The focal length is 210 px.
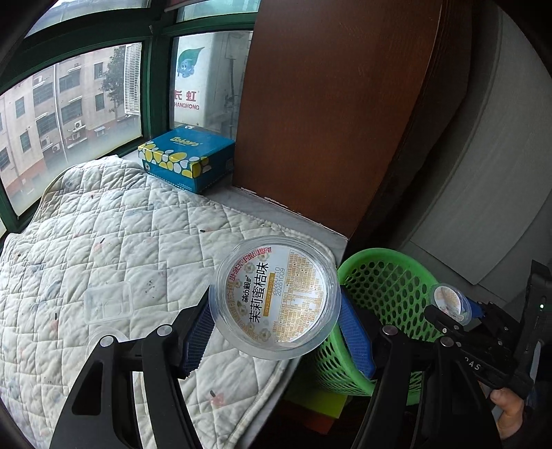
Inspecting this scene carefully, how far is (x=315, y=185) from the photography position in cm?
39.5

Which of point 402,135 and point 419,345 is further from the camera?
point 402,135

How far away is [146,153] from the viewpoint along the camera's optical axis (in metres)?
0.426

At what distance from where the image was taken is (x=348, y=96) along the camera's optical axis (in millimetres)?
265

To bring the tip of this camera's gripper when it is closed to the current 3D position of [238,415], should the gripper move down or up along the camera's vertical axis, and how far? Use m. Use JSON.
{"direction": "down", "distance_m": 0.179}

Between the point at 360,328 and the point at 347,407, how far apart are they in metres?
0.470

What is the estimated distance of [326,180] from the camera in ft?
1.240

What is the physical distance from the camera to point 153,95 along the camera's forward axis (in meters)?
0.522

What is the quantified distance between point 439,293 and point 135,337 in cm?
39.2

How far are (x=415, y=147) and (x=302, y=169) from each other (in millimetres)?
405

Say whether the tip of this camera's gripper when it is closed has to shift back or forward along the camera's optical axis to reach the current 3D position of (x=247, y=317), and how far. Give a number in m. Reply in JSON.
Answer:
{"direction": "back", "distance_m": 0.026}

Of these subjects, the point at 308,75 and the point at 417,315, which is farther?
the point at 417,315

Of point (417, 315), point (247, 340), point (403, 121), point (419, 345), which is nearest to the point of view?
point (419, 345)

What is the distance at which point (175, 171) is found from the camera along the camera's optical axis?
0.411 m

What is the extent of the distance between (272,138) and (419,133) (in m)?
0.449

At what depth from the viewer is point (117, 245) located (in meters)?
0.314

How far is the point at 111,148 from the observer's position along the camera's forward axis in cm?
52.7

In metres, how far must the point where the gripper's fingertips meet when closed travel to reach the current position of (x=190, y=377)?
0.193

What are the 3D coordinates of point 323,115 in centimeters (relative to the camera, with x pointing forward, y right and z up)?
(30.5, 7.8, 19.6)

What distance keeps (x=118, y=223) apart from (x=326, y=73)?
0.471 meters

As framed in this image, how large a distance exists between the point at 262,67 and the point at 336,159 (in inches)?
8.43

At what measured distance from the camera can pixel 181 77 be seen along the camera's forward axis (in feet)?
2.305

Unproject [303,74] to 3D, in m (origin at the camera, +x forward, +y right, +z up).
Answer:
(0.272, 0.045, 0.261)

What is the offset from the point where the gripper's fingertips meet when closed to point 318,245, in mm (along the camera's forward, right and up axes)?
(266, 81, 16)

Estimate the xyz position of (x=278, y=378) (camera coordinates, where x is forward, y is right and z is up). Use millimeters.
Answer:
(222, 4, -178)

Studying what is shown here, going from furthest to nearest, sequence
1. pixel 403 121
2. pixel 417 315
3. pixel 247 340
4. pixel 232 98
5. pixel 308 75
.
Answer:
pixel 232 98 > pixel 417 315 > pixel 308 75 > pixel 403 121 > pixel 247 340

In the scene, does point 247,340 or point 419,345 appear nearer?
point 419,345
